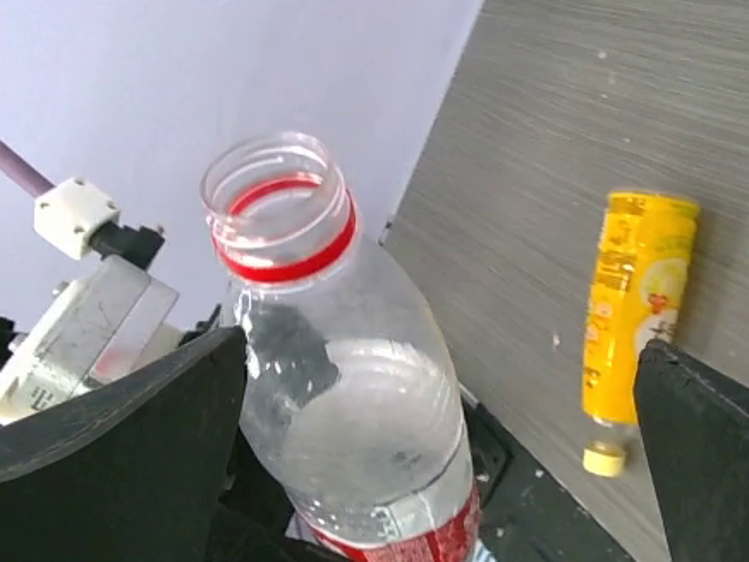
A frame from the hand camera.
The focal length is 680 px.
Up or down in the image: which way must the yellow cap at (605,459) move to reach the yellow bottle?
Up.
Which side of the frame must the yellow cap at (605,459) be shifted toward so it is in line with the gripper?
Left.
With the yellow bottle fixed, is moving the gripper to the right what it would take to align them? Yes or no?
Yes.
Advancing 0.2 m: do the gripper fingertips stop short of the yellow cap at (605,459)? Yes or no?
No.
